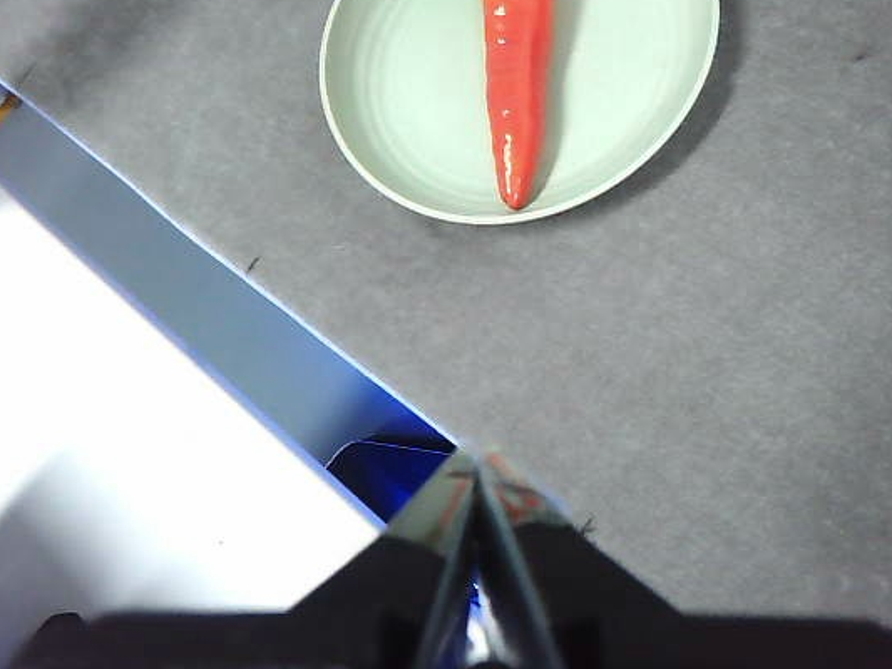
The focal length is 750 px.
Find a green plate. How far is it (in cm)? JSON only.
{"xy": [633, 106], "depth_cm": 36.6}
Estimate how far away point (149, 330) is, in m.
0.402
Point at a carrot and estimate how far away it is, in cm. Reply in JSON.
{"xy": [517, 56], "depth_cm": 36.1}
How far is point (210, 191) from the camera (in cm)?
41.8
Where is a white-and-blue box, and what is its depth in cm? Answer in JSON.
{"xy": [131, 440], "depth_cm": 38.8}
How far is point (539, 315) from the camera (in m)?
0.356
